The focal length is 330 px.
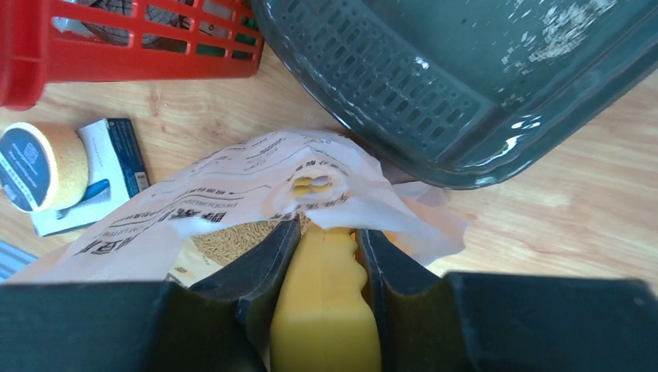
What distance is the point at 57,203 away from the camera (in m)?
0.38

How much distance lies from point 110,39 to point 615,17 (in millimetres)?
333

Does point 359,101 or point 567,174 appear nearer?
point 359,101

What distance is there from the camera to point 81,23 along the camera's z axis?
0.16 meters

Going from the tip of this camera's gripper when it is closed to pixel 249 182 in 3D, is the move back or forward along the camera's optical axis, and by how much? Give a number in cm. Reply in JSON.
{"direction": "forward", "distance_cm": 2.3}

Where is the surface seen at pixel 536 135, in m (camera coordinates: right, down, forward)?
(0.128, -0.030, 0.200)

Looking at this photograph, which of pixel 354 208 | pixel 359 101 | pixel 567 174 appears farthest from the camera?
pixel 567 174

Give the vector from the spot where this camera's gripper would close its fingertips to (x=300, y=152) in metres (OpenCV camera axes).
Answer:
(-0.008, -0.036, 0.035)

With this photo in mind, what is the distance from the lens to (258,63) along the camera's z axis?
334 mm

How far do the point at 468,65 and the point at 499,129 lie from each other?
94 millimetres

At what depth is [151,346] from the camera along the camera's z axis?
0.111ft

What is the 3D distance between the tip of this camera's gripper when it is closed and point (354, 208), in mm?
27

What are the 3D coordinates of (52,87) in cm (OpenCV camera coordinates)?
(-36.7, -12.9, 44.2)

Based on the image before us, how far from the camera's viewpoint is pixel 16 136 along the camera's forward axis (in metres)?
0.37

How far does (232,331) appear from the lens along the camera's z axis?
5.3 cm

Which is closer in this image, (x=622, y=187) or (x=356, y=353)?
(x=356, y=353)

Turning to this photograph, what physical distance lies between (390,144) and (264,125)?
160 mm

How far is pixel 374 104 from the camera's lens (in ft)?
0.78

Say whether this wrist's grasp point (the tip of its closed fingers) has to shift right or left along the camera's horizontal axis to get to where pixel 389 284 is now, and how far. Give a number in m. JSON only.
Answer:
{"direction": "right", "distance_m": 0.020}

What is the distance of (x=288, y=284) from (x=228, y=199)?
86 mm

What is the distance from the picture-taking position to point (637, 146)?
251 millimetres

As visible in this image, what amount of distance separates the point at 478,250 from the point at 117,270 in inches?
11.01

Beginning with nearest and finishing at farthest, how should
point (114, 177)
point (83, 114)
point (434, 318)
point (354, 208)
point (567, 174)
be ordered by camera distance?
1. point (434, 318)
2. point (354, 208)
3. point (567, 174)
4. point (114, 177)
5. point (83, 114)

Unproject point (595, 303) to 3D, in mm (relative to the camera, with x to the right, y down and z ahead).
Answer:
(27, 12, 33)

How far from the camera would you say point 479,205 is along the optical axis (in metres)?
0.29

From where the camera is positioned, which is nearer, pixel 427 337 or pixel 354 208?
pixel 427 337

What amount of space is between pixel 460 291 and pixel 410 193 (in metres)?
0.23
